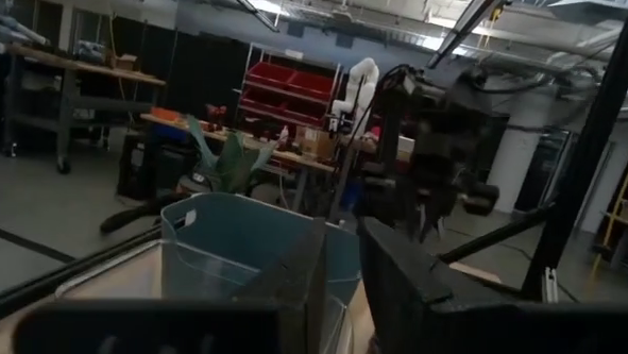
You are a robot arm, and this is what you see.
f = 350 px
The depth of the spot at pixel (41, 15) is 4.06 m.
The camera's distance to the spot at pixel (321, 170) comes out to 2.79 m.
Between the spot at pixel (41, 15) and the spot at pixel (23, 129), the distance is 1.62 m.
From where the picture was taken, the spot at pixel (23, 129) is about 3.42 m away.
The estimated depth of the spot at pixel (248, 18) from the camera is 4.93 m.
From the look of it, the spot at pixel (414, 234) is 0.45 m from the camera.
